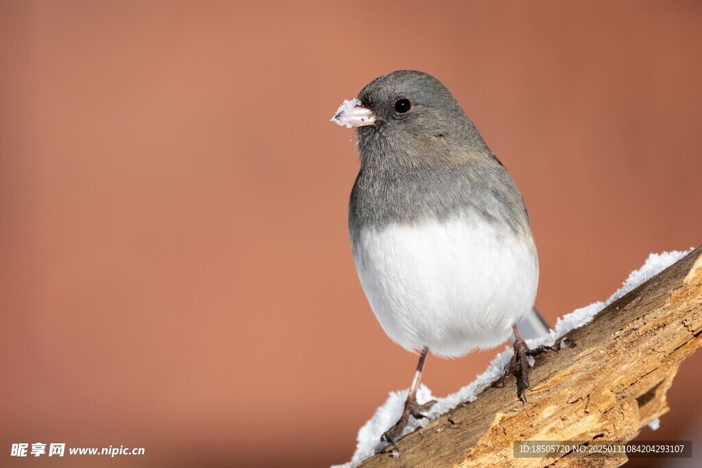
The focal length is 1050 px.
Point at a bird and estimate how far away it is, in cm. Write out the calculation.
Pixel: (439, 230)
Endpoints: (391, 73), (523, 401)
Size in the image = sqrt((523 - 391)^2 + (401 - 73)^2) = 354 px
Physical size: about 12.3 cm
Distance = focal length * physical size / size in the image = 1050 * 12.3 / 354 = 36.5 cm
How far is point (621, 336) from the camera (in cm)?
33.7
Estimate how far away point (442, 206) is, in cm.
35.2
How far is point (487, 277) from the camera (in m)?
0.354
